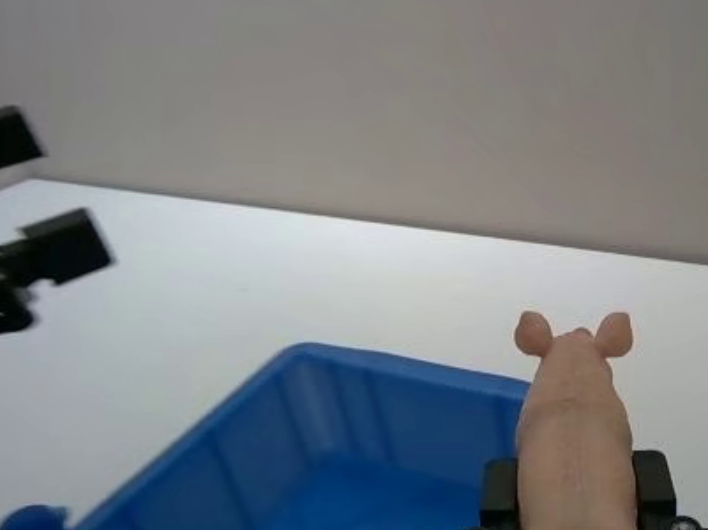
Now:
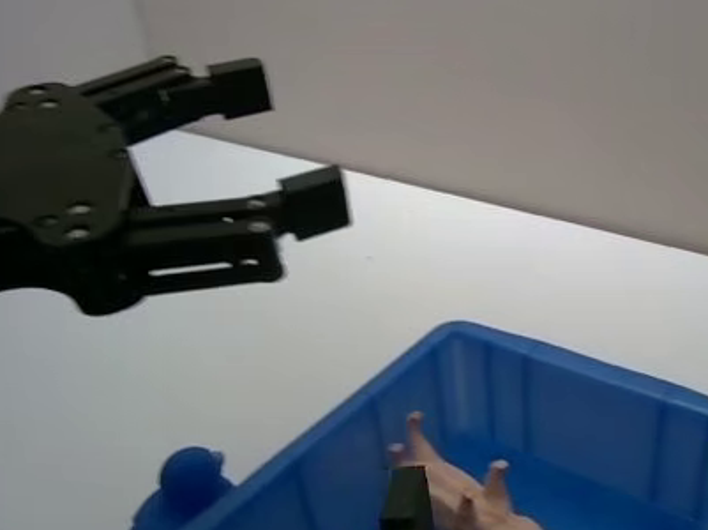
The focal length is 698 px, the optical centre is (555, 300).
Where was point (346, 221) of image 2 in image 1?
[108, 260]
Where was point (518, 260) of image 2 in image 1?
[390, 274]
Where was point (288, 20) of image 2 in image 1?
[139, 56]
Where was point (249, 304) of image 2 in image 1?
[114, 351]
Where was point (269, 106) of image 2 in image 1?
[40, 153]
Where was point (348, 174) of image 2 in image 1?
[222, 206]
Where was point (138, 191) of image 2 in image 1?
out of view
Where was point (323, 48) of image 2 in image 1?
[179, 82]
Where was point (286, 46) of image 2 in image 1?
[142, 83]
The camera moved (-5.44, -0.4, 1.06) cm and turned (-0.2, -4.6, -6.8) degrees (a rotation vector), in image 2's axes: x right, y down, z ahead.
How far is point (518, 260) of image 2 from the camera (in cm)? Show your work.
Same point in image 1: (390, 274)
Lens distortion: small
With the camera's turn undone = (390, 274) rotated by (0.2, 4.6, 6.8) degrees = (452, 256)
Shift in x = 452 - 518 = -66 px
Pixels from centre = 452 - 555 = -103 px
Depth = (focal length * move right - pixels from centre * move ahead) / shift = (698 * (-5.44) - (-103) * 1.06) / (-66) = (-3797.12 - (-109.18)) / (-66) = -3687.94 / (-66) = 55.9 cm
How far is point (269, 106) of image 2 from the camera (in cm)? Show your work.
Same point in image 1: (40, 153)
Lens distortion: small
With the camera's turn undone = (40, 153) rotated by (0.2, 4.6, 6.8) degrees = (141, 104)
Shift in x = 141 - 269 = -128 px
Pixels from centre = 141 - 555 = -414 px
Depth = (focal length * move right - pixels from centre * move ahead) / shift = (698 * (-5.44) - (-414) * 1.06) / (-128) = (-3797.12 - (-438.84)) / (-128) = -3358.28 / (-128) = 26.2 cm
